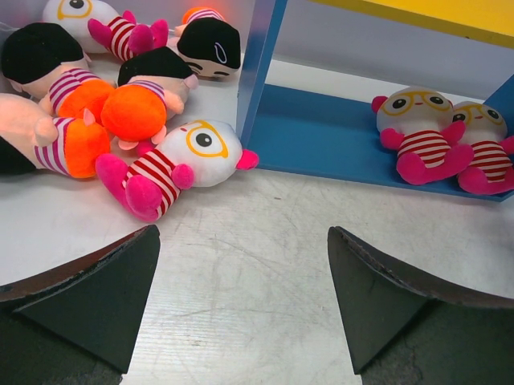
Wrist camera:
I need to move sideways to line up with the peach-headed toy at (156,80), and the move is 0.141 m to the left.
